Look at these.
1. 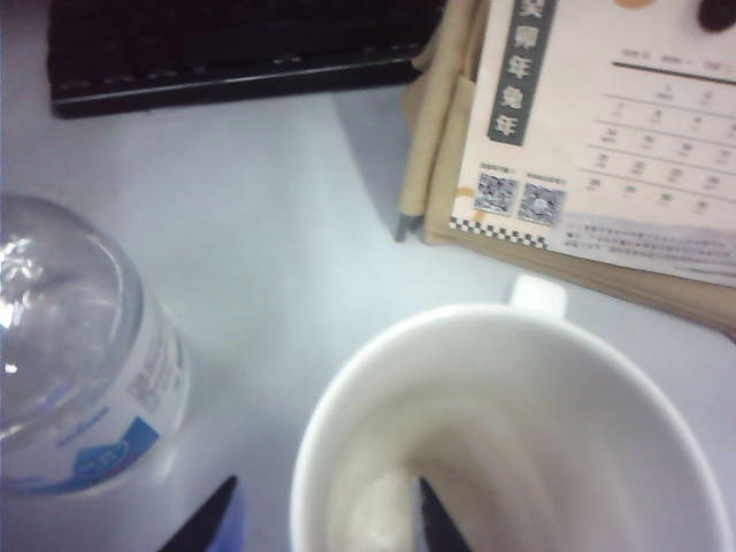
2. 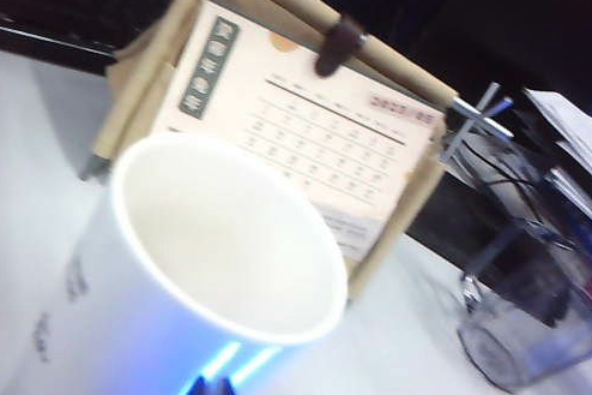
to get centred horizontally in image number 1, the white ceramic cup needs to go left.
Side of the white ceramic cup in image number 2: left.
